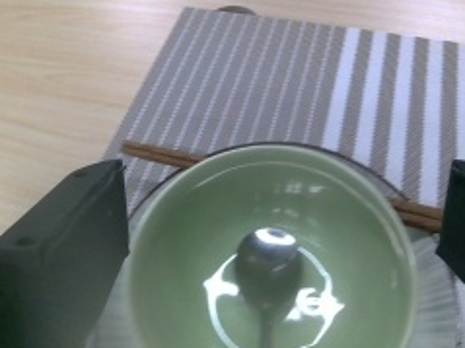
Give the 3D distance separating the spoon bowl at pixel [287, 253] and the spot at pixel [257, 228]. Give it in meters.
I get 0.022 m.
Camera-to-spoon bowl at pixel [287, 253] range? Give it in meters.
Close to 0.228 m.
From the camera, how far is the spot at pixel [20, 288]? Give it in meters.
About 0.065 m from the camera.
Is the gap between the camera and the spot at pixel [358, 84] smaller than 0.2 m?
no
